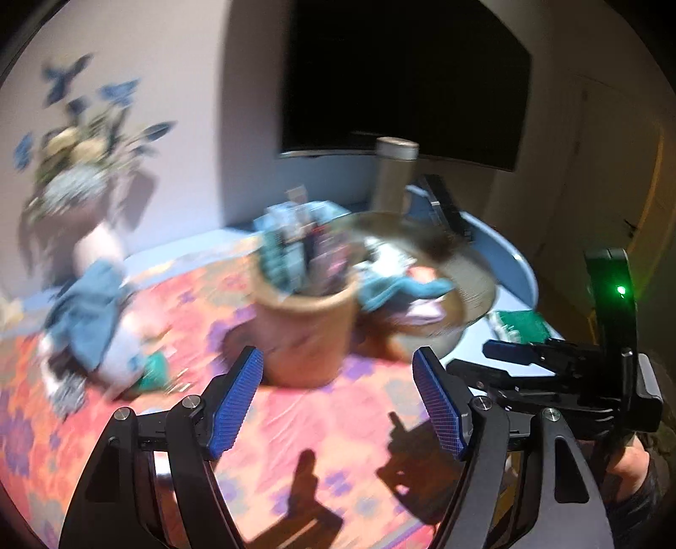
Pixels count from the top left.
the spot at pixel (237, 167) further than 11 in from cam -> Yes.
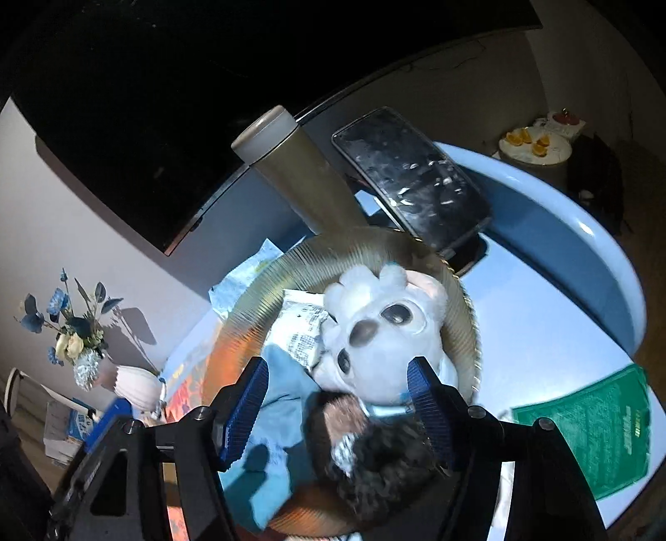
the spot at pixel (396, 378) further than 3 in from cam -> Yes.
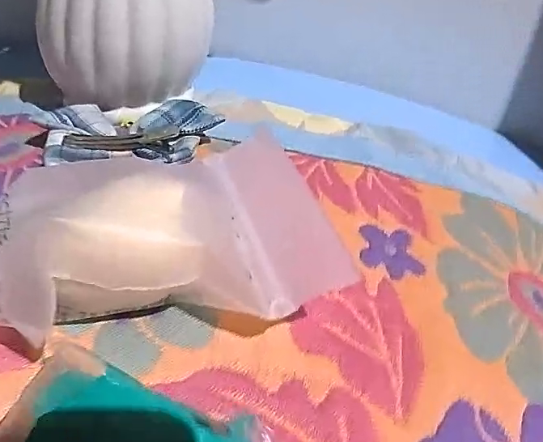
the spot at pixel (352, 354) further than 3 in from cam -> Yes.
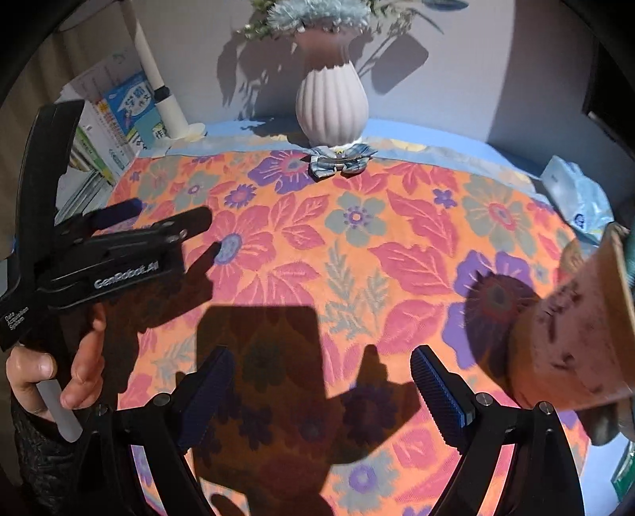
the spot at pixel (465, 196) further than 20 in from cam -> No.
